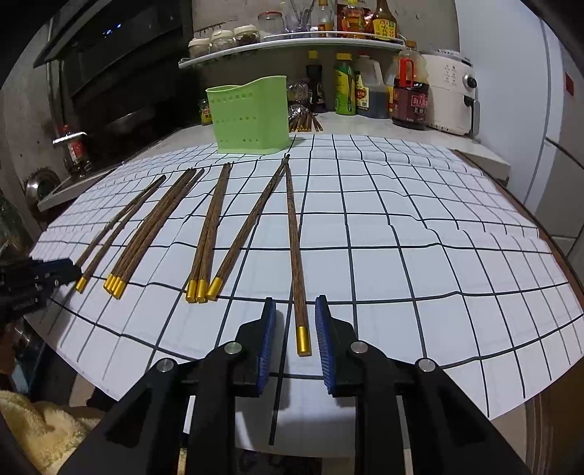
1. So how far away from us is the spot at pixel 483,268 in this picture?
approx. 13.7 centimeters
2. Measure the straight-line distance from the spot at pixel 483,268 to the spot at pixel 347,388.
approx. 16.2 centimeters
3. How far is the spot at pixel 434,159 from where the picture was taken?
approx. 31.6 centimeters
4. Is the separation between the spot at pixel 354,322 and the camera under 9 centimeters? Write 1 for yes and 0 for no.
0
